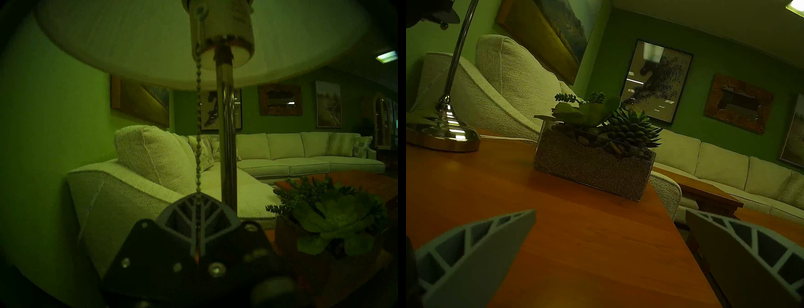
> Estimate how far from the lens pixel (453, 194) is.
0.21 m or so.
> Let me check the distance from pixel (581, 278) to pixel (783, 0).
Best guess: 2.85 m.
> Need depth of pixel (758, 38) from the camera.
Maybe 2.48 m.
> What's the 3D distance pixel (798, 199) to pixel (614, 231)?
Best guess: 3.03 m.
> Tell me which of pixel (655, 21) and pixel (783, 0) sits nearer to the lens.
Pixel (783, 0).
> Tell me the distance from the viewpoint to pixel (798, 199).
That's 2.23 m.
